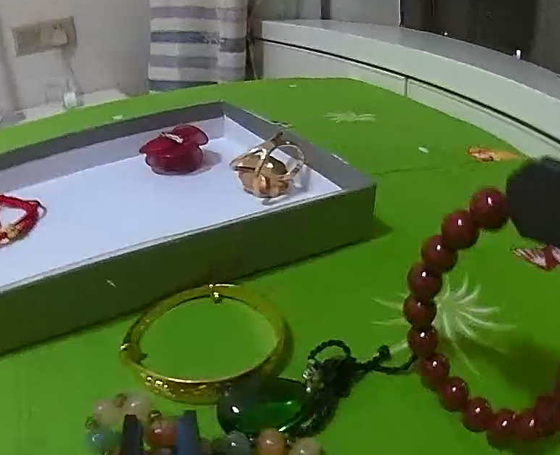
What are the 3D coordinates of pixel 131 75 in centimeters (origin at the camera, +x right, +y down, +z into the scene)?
(-40.7, -46.2, 122.3)

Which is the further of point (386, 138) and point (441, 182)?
point (386, 138)

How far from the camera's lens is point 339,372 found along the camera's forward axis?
147 millimetres

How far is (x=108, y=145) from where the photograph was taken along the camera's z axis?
0.977 ft

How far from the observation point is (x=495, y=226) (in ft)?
0.354

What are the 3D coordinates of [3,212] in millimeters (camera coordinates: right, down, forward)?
(-170, -16, 243)

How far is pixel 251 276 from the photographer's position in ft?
0.652

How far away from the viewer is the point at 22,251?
206 millimetres

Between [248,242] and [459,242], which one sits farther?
[248,242]

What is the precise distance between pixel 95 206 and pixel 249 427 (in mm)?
174

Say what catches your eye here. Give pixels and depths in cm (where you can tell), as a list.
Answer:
- gray tray [90,271]: 15.2 cm
- red bead bracelet [489,321]
- pastel bead bracelet [221,445]

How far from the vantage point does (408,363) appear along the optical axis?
155 mm

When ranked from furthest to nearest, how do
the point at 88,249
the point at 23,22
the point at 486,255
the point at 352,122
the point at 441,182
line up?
the point at 23,22, the point at 352,122, the point at 441,182, the point at 486,255, the point at 88,249

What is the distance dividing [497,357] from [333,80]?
488 mm

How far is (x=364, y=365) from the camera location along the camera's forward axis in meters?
0.154

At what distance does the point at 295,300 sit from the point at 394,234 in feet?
0.273

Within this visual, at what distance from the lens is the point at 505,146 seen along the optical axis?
0.407m

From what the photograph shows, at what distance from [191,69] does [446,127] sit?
68.3 cm
